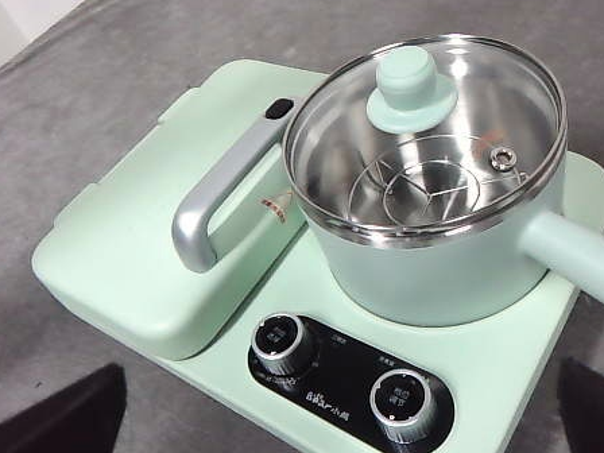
finger-to-lid at (430, 135) gap (cm)	22.2
